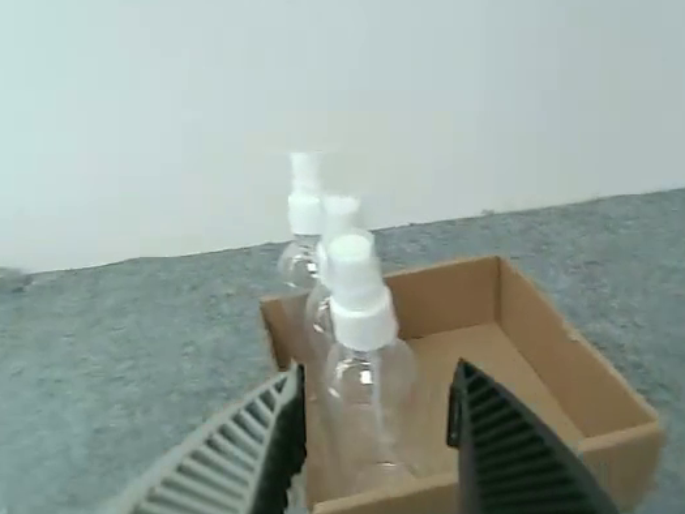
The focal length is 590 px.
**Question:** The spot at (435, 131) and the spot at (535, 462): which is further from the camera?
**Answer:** the spot at (435, 131)

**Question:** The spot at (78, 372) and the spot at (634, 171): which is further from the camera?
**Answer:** the spot at (634, 171)

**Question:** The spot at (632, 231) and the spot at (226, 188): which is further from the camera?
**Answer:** the spot at (226, 188)

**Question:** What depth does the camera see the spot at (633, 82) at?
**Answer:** 0.474m

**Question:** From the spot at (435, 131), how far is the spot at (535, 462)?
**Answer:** 0.419m

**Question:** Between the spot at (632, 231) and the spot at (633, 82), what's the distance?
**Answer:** 0.135m

